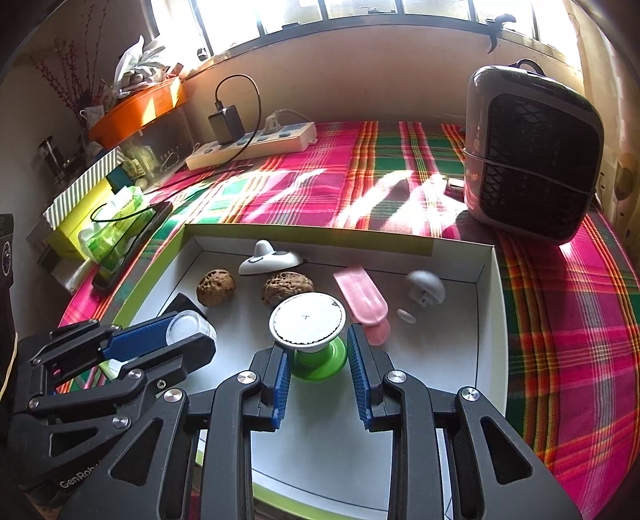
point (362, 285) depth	0.13 metres
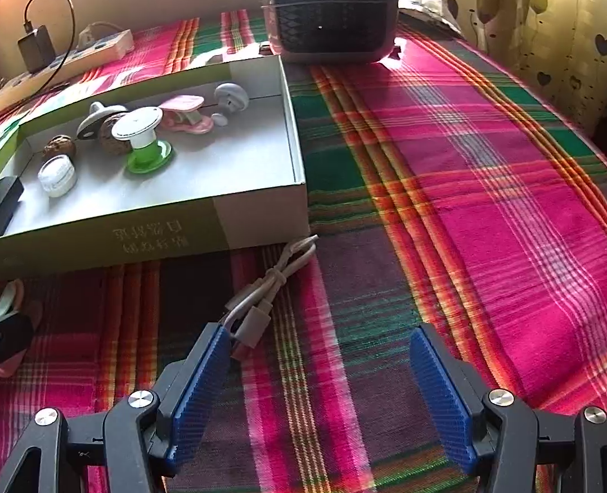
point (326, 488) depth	0.10 metres
